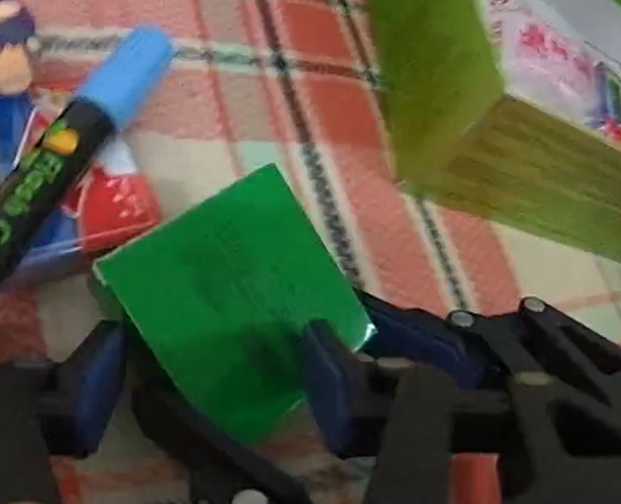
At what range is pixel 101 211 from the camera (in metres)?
0.167

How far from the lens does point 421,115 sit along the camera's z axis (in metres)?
0.250

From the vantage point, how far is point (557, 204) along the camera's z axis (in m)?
0.269

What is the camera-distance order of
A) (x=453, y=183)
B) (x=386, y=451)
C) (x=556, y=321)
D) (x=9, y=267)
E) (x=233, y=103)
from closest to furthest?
(x=386, y=451) → (x=9, y=267) → (x=556, y=321) → (x=233, y=103) → (x=453, y=183)

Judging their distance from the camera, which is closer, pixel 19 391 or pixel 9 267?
pixel 19 391

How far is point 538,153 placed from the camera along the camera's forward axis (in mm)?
235

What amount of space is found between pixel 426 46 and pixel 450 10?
0.019 meters

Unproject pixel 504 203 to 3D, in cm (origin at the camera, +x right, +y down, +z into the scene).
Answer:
(8.4, -1.9, 26.6)

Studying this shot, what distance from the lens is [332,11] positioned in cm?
29.2

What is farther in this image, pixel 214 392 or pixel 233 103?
pixel 233 103

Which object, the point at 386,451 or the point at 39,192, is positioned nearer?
the point at 386,451

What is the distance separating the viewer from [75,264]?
16.5 centimetres

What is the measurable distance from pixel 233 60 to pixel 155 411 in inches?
5.98

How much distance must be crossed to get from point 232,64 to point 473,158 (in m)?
0.100

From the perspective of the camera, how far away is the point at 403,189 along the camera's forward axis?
0.255 metres

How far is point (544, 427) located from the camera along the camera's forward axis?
0.085m

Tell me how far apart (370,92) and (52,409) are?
21.8 centimetres

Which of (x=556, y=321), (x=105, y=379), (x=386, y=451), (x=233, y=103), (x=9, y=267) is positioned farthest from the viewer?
(x=233, y=103)

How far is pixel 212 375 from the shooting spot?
0.143 meters

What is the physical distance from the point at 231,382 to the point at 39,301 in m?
0.060

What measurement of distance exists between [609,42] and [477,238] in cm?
28.7

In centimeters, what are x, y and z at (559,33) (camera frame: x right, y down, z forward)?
(15.0, -12.2, 34.1)

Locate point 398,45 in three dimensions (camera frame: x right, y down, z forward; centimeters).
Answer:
(4.1, -9.1, 27.5)
